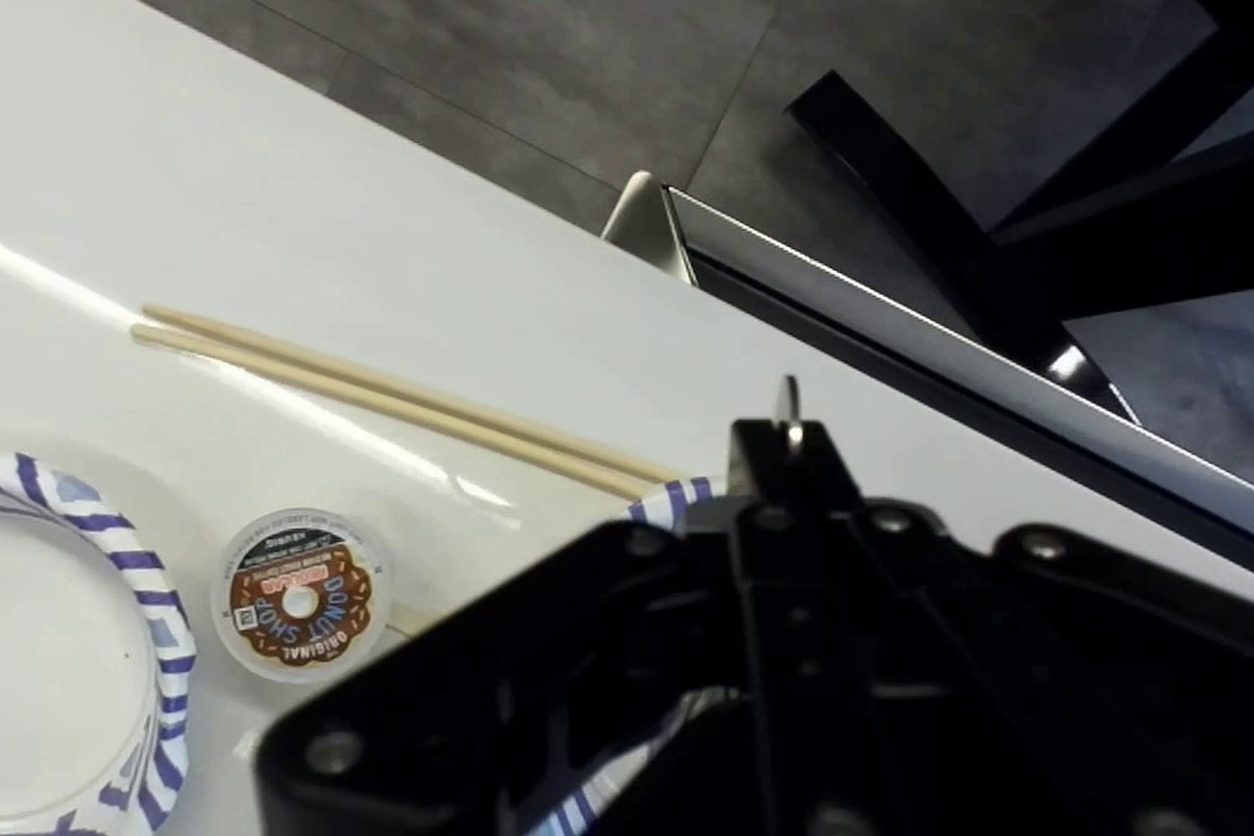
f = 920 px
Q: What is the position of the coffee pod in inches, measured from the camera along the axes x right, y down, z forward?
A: (-3.4, 2.3, 10.3)
